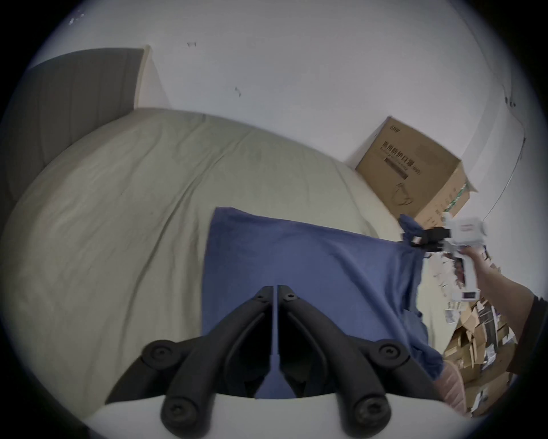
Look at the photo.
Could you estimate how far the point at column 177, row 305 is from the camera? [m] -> Maybe 0.146 metres.
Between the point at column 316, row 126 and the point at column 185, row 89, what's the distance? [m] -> About 0.761 metres, straight-line.
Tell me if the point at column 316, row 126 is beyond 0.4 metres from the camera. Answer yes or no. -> Yes.
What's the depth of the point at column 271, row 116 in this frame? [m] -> The camera is 0.761 metres from the point at column 271, row 116.
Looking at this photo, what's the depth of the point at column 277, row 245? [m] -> Its depth is about 0.268 metres.
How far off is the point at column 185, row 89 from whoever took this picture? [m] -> Looks like 0.568 metres.
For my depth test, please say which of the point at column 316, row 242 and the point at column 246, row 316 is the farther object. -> It would be the point at column 316, row 242.
